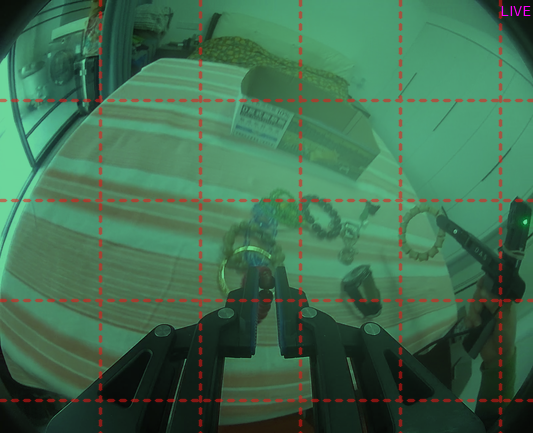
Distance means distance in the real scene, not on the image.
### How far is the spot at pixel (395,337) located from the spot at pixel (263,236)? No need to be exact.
Estimated: 26 cm.

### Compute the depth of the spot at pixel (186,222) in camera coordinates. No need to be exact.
Maybe 22 cm.

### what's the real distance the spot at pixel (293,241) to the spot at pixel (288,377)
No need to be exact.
About 16 cm.

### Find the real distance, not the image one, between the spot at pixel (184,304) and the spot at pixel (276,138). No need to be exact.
That's roughly 30 cm.

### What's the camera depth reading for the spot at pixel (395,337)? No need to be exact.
Around 23 cm.

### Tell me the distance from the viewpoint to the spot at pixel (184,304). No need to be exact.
Approximately 17 cm.

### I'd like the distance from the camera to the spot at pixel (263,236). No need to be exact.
Maybe 24 cm.

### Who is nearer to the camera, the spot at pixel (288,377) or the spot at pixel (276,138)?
The spot at pixel (288,377) sits closer.

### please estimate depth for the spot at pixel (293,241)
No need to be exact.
Close to 26 cm.

